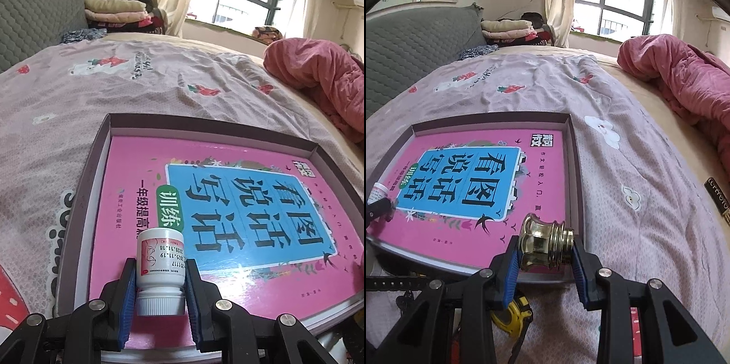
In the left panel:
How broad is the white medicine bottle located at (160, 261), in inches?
I'd estimate 1.0 inches.
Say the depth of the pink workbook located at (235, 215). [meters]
Estimated at 0.173 meters.
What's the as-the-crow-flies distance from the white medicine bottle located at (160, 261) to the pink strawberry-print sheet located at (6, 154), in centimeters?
That's roughly 21.0 centimeters.
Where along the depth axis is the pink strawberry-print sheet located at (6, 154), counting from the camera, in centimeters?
Roughly 18.1 centimeters.
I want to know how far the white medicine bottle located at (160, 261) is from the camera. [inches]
That's 4.0 inches.
